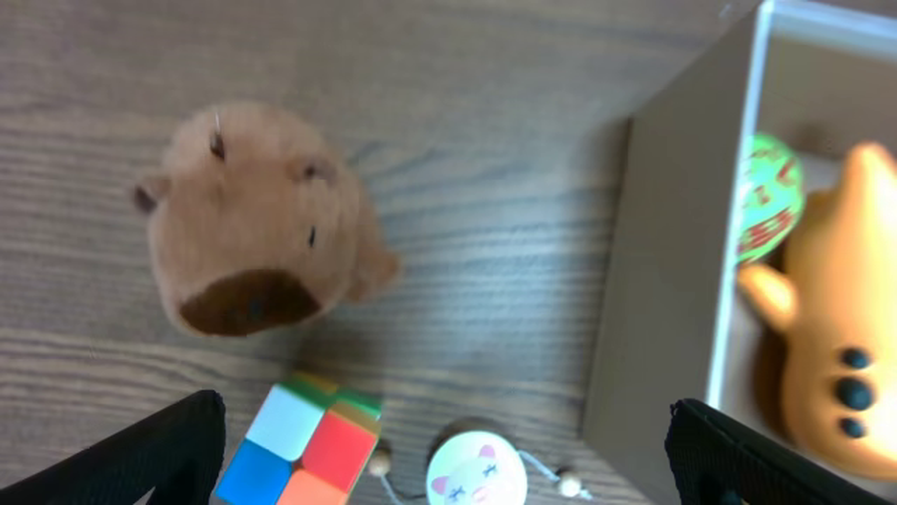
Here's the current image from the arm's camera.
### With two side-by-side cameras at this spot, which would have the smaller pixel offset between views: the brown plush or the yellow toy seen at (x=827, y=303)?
the yellow toy

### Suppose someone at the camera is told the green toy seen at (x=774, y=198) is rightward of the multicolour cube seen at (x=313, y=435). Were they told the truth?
yes

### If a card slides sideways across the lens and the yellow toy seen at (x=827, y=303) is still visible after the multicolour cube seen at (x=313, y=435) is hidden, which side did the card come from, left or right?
left

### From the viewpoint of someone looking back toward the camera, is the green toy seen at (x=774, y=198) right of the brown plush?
no

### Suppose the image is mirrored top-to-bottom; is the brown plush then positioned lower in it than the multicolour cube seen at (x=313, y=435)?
yes

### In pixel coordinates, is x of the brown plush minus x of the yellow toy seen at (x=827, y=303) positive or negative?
negative

